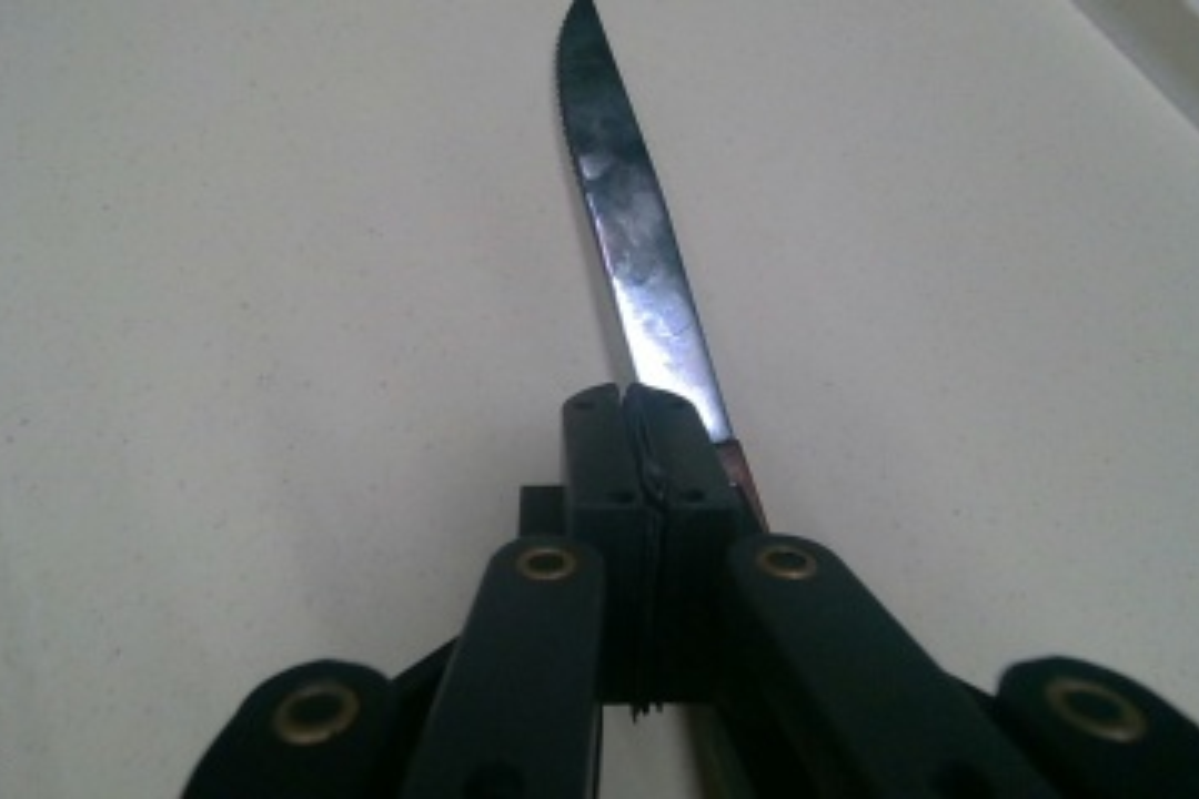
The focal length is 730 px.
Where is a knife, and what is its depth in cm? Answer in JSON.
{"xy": [614, 171], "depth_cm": 13.8}
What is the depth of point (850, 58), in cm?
16.0
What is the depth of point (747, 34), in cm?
16.0
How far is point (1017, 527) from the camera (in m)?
0.119
